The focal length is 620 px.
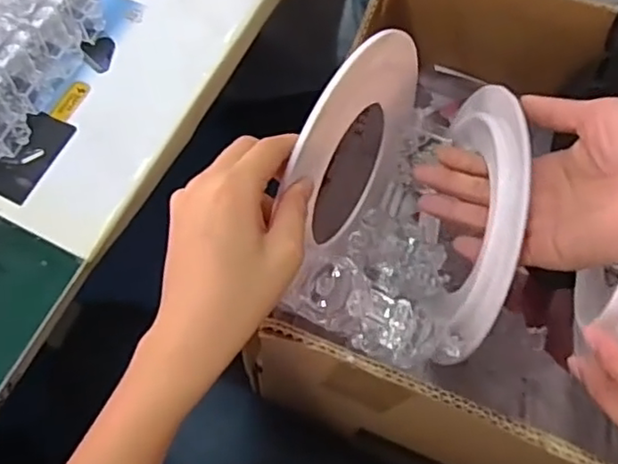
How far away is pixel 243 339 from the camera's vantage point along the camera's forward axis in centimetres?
29.9

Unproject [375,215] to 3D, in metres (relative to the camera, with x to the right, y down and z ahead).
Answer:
(0.049, -0.015, 0.487)

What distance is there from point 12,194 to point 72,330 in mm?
139

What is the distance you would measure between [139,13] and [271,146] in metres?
0.308

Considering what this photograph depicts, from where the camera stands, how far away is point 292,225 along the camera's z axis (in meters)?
0.317

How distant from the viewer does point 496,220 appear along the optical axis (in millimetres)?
387

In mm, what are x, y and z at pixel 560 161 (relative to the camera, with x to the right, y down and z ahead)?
(154, -46, 398)

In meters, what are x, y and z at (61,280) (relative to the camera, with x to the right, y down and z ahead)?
(-0.183, 0.034, 0.453)

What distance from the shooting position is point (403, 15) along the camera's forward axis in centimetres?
53.6

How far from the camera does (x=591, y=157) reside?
14.72 inches

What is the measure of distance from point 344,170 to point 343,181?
0.010 meters

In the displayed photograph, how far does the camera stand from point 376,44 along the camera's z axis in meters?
0.365

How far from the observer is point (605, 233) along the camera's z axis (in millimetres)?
338

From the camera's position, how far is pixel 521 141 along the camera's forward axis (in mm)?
383

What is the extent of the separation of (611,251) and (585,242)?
0.059 ft

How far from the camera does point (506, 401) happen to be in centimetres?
52.8
